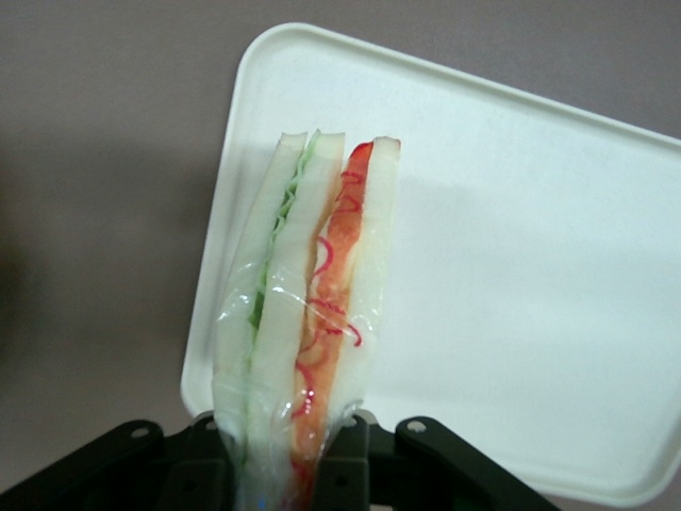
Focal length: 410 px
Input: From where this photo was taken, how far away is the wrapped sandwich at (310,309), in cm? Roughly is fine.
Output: Approximately 13 cm.
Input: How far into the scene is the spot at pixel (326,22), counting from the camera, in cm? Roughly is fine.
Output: The camera is 24 cm from the spot at pixel (326,22).
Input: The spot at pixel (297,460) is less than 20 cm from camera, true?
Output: Yes.
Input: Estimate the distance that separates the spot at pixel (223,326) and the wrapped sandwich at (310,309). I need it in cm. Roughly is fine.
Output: 3 cm
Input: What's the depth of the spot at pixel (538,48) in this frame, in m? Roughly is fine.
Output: About 0.24 m.
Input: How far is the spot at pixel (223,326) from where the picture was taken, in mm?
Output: Depth: 127 mm.
